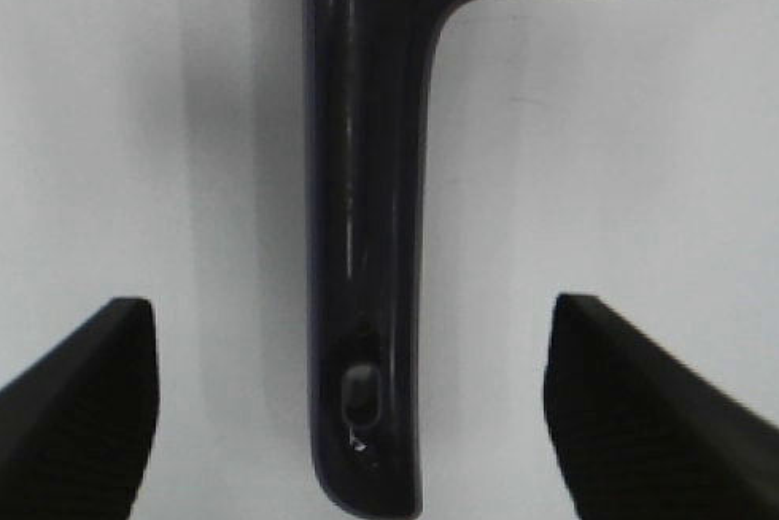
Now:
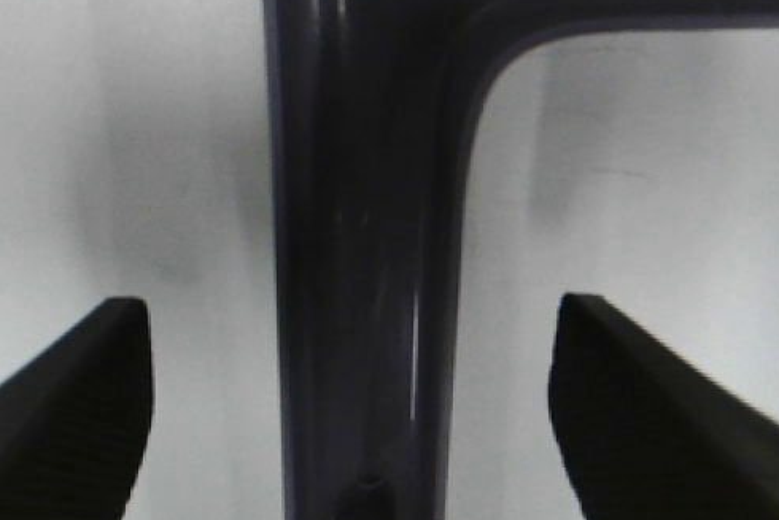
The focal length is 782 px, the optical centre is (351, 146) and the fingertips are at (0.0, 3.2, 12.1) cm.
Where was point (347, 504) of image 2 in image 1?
[347, 345]
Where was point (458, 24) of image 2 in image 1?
[417, 0]
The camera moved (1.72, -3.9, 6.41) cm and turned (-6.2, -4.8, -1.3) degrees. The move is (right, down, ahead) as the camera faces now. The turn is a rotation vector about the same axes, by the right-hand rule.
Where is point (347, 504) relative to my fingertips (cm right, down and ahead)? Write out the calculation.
In image 1: (347, 345)
Lens distortion: small
Without the rotation = (347, 345) rotated by (6.2, 4.8, 1.3) degrees = (409, 258)
Disparity in y = 258 - 504 = -246 px
Pixels from centre = 258 - 146 = 112 px
Depth = (focal length · move down - pixels from centre · move ahead) / disparity = (782 · (-3.9) - 112 · 6.41) / (-246) = (-3049.8 - 717.92) / (-246) = -3767.72 / (-246) = 15.3 cm
Right of the camera = (x - centre x) · depth / focal length = (347 - 351) · 15.3 / 782 = -0.1 cm
Down from the camera = (y - centre y) · depth / focal length = (504 - 146) · 15.3 / 782 = 7.0 cm
Offset = (right, down, depth) - fingertips = (-0.1, 7.0, 15.3) - (0.0, 3.2, 12.1) = (-0.1, 3.8, 3.2) cm
Would the fingertips close on that exact spot? no
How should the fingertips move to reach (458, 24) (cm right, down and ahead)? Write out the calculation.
In image 1: (417, 0)
Lens distortion: small
Without the rotation = (417, 0) rotated by (6.2, 4.8, 1.3) degrees = (491, -90)
Disparity in y = -90 - 24 = -114 px
Pixels from centre = -90 - 146 = -236 px
Depth = (focal length · move down - pixels from centre · move ahead) / disparity = (782 · (-3.9) - (-236) · 6.41) / (-114) = (-3049.8 - (-1512.76)) / (-114) = -1537.04 / (-114) = 13.5 cm
Right of the camera = (x - centre x) · depth / focal length = (458 - 351) · 13.5 / 782 = 1.8 cm
Down from the camera = (y - centre y) · depth / focal length = (24 - 146) · 13.5 / 782 = -2.1 cm
Offset = (right, down, depth) - fingertips = (1.8, -2.1, 13.5) - (0.0, 3.2, 12.1) = (1.8, -5.3, 1.4) cm
Would the fingertips close on that exact spot? no
